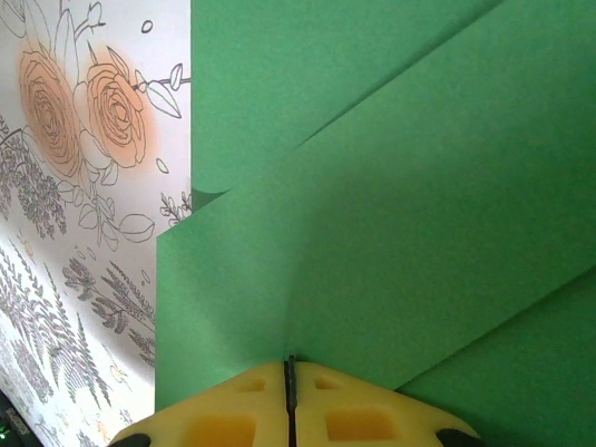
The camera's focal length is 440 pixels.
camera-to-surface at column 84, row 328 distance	18.2 centimeters
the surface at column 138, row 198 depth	11.3 centimeters
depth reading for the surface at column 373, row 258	7.0 centimeters
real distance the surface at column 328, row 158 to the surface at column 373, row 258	1.7 centimeters
